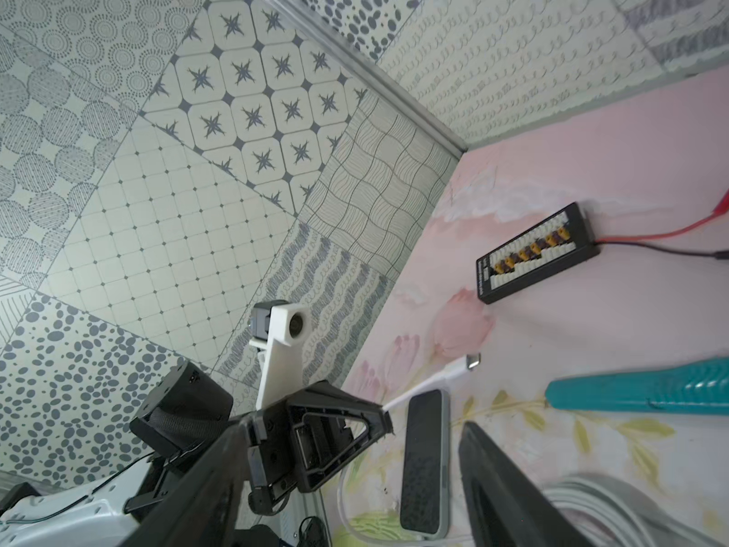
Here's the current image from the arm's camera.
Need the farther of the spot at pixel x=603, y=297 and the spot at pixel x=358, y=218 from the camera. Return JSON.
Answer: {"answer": "spot at pixel x=358, y=218"}
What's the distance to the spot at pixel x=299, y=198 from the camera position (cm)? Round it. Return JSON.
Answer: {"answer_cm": 66}
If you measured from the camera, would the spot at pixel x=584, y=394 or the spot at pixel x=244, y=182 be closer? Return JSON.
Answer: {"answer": "spot at pixel x=584, y=394"}
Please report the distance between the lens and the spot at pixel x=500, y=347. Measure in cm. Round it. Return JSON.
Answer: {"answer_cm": 39}
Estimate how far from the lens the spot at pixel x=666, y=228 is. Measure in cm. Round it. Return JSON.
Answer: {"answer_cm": 29}
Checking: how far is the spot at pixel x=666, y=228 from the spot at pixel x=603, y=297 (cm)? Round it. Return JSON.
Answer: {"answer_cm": 8}
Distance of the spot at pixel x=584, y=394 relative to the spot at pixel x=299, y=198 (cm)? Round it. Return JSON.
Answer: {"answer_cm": 56}
